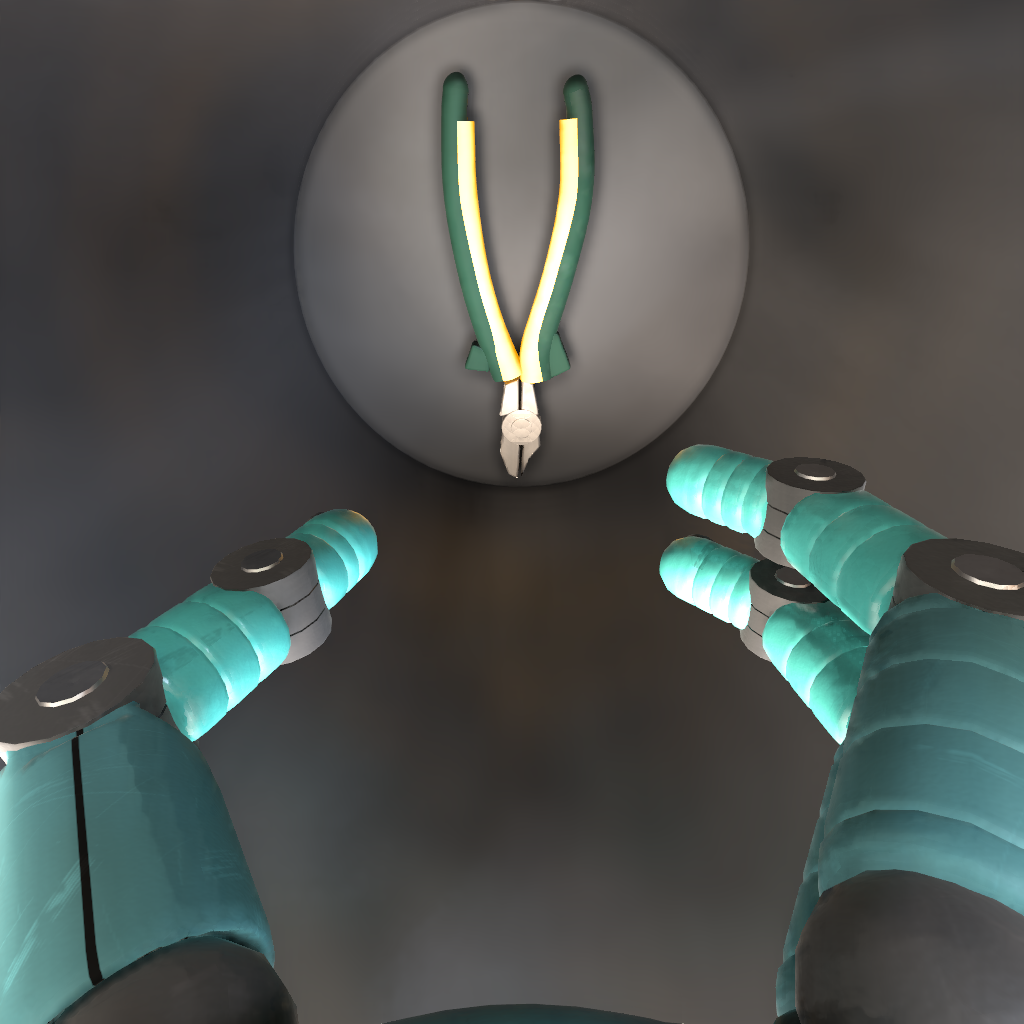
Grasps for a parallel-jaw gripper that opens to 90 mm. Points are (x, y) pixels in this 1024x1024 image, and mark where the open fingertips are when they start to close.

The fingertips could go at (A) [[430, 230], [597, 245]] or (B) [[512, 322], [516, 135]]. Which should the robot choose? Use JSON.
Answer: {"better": "A", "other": "finger_hits_object"}

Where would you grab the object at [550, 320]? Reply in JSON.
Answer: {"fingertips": [[439, 310], [588, 317]]}

